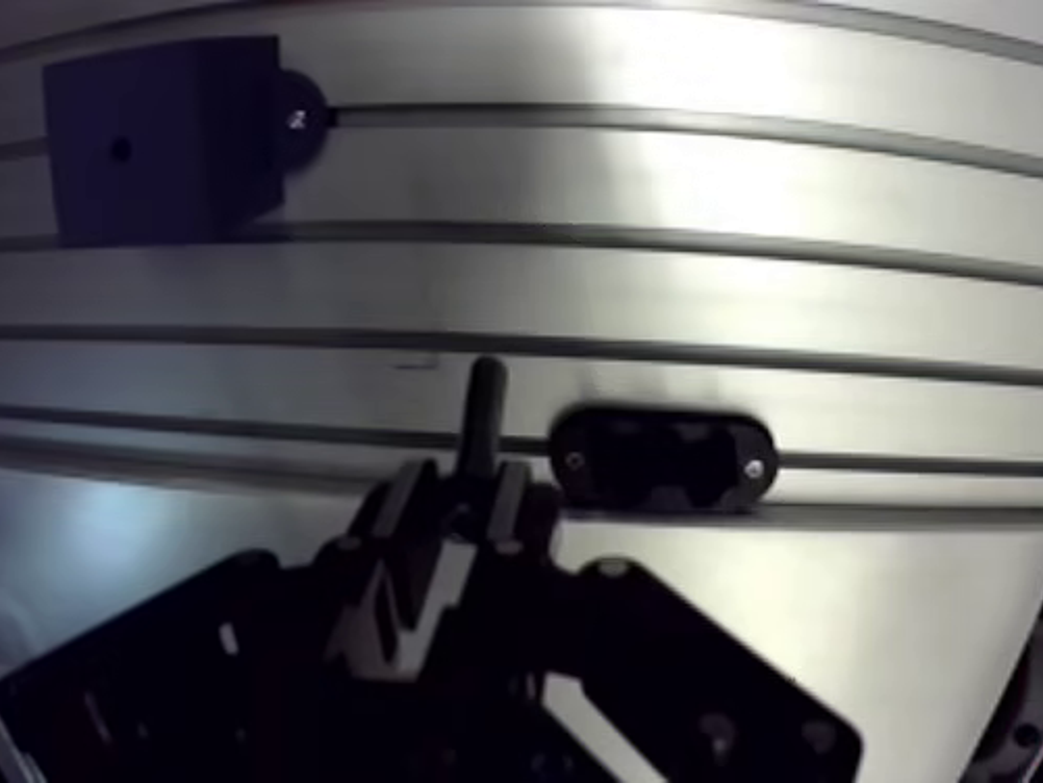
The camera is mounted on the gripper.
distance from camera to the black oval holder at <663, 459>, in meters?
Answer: 0.347 meters
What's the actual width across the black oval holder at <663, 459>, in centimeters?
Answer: 4.7 centimeters
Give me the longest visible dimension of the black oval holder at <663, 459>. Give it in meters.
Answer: 0.105 meters
